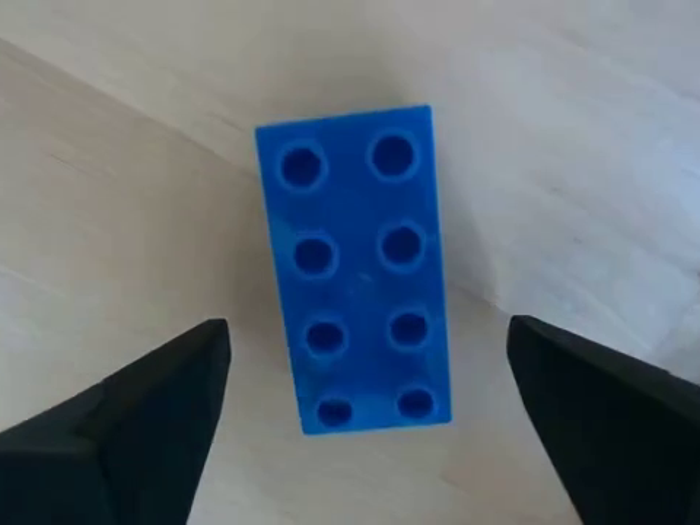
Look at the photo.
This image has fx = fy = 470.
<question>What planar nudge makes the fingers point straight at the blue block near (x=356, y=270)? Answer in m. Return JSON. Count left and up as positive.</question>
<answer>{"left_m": 0.005, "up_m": 0.023}</answer>
